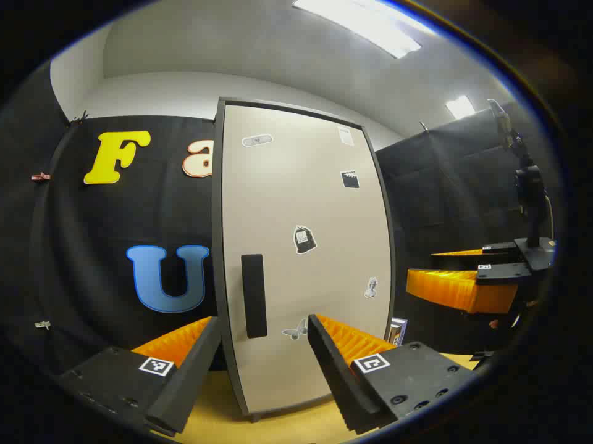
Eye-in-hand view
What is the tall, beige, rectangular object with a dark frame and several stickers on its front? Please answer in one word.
Door
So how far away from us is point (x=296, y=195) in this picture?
around 0.358 m
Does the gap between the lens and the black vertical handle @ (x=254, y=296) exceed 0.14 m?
yes
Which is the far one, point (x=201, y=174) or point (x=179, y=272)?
point (x=201, y=174)
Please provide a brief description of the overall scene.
The photograph is a wide-angle view of an indoor space enclosed by dark curtains beneath a pale ceiling with bright lights. A tall panel decorated with stickers stands in the centre, and large colourful letters hang on the curtain to its left. Robotic gripper fingers with orange pads extend into the foreground, and another gripper is visible at the right.
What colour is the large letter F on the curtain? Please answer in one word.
Yellow
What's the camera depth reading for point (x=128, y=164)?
around 0.581 m
